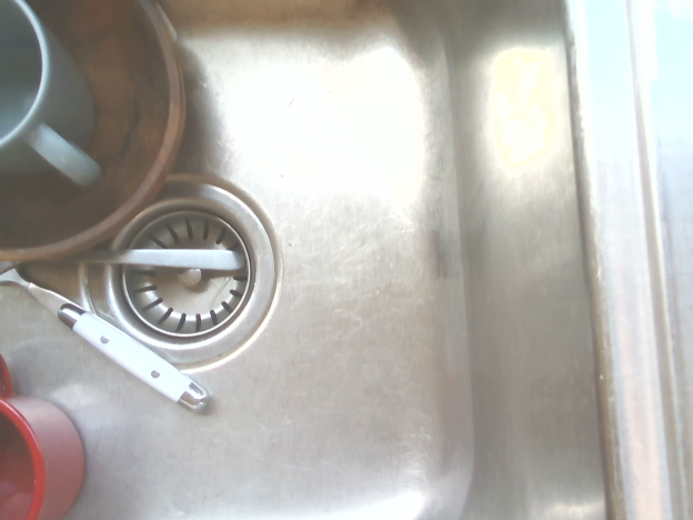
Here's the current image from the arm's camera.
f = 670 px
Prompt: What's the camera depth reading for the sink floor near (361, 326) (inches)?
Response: 15.5 inches

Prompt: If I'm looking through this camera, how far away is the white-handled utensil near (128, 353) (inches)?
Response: 15.3 inches

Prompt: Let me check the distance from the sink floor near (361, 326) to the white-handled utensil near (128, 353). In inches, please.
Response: 5.3 inches

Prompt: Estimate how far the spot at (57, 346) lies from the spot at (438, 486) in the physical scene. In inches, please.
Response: 9.2 inches

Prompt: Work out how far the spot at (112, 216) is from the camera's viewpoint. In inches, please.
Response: 14.1 inches

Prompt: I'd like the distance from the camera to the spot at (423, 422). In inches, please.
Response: 15.4 inches

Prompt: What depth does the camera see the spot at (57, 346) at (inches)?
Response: 15.6 inches

